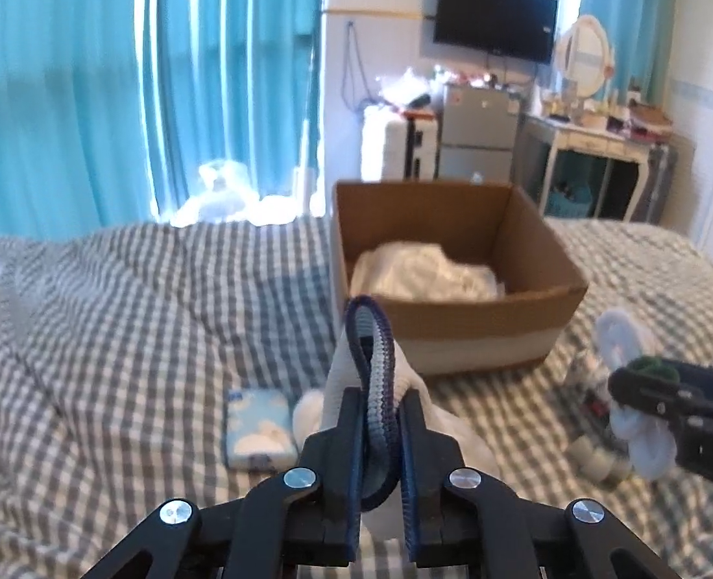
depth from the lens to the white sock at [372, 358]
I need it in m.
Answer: 0.107 m
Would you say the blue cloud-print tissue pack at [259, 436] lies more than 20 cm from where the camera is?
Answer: yes
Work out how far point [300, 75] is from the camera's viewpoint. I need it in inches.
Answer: 75.6 in
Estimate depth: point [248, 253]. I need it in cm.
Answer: 52.0 cm
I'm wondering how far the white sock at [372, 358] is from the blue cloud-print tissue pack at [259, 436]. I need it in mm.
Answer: 217 mm
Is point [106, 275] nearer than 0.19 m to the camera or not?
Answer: no
